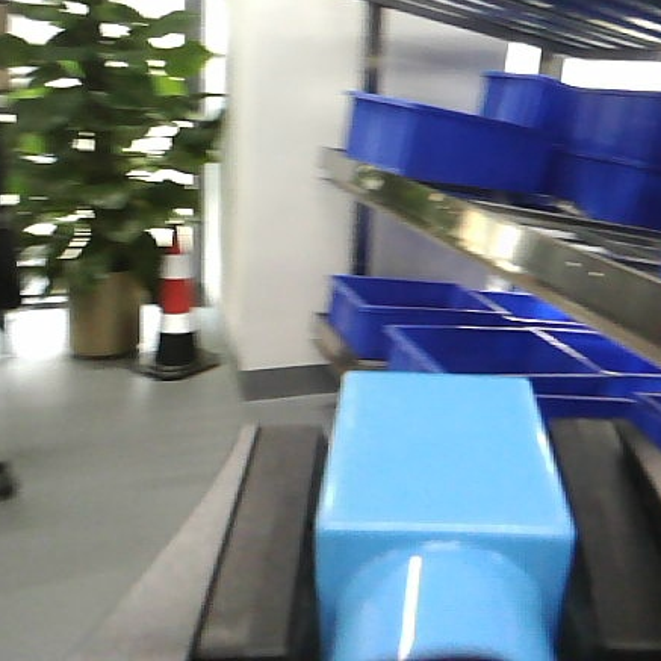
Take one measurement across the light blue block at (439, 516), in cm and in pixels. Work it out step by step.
Real size ≈ 2.9 cm
Endpoints: (318, 516), (569, 516)
Apparent size = 569 − 318 = 251 px
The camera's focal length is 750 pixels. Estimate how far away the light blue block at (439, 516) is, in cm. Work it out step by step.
Depth = focal length × real size ÷ apparent size = 750 × 2.9 ÷ 251 = 8.7 cm
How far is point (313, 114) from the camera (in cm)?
249.4
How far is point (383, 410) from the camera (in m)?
0.108
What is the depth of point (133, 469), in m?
2.352
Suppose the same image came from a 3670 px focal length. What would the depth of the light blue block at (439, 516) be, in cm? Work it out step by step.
Depth = focal length × real size ÷ apparent size = 3670 × 2.9 ÷ 251 = 42.4 cm
